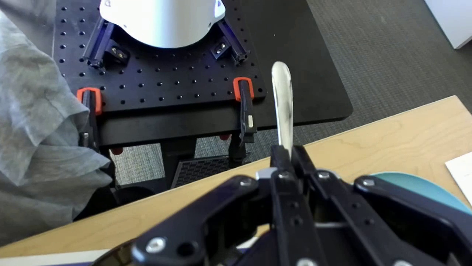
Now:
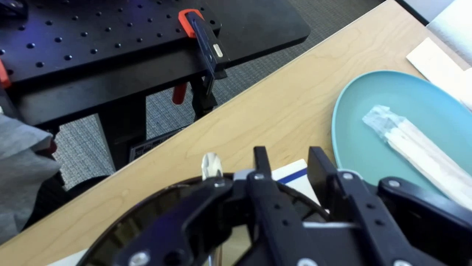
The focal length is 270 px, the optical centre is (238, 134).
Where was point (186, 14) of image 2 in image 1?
[239, 81]
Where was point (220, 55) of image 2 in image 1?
[250, 125]
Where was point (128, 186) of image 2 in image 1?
[146, 211]
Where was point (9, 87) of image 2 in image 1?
[99, 115]
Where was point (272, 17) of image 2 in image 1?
[319, 92]
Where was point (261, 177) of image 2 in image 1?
on the gripper
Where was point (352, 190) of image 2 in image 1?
on the gripper
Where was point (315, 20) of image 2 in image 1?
[404, 74]
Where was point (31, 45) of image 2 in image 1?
[122, 86]
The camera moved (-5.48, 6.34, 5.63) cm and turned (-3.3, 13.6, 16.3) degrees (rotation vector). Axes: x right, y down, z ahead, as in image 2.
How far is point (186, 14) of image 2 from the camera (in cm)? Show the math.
Same point in image 1: (239, 81)
Lens distortion: small
Corrected for the turn = (239, 81) rotated by (3.3, -13.6, -16.3) degrees = (156, 74)
Disparity in y = 74 - 14 = 60 px
Pixels from centre = 74 - 134 = -60 px
Depth = (focal length * move down - pixels from centre * move ahead) / disparity = (270 * 6.34 - (-60) * 5.63) / 60 = (1711.8 - (-337.8)) / 60 = 2049.6 / 60 = 34.2 cm
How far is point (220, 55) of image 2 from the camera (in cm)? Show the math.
Same point in image 1: (250, 125)
Lens distortion: small
Corrected for the turn = (250, 125) rotated by (3.3, -13.6, -16.3) degrees = (181, 115)
Disparity in y = 115 - 55 = 60 px
Pixels from centre = 115 - 134 = -19 px
Depth = (focal length * move down - pixels from centre * move ahead) / disparity = (270 * 6.34 - (-19) * 5.63) / 60 = (1711.8 - (-106.97)) / 60 = 1818.77 / 60 = 30.3 cm
